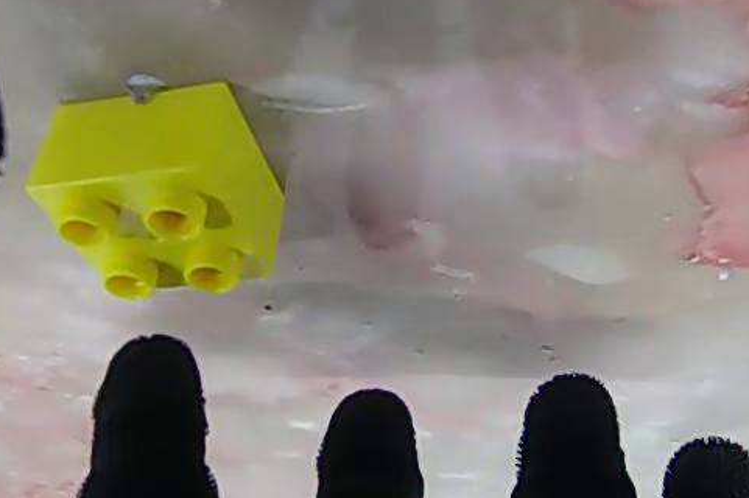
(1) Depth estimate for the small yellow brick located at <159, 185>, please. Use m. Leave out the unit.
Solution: 0.139
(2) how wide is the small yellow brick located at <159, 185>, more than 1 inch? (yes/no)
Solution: Yes.
